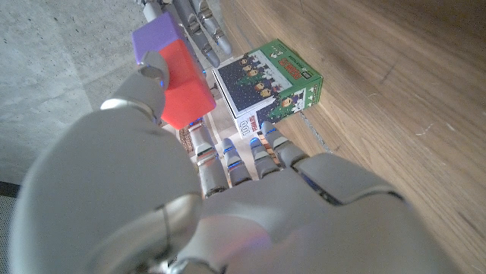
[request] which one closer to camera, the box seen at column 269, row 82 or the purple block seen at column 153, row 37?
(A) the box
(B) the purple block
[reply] B
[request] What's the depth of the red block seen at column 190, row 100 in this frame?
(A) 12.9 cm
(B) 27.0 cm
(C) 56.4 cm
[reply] A
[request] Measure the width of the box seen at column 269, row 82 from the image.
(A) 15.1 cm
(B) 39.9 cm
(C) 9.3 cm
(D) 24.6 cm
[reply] A
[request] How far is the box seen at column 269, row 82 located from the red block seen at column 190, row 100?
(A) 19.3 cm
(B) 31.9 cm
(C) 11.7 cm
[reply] A
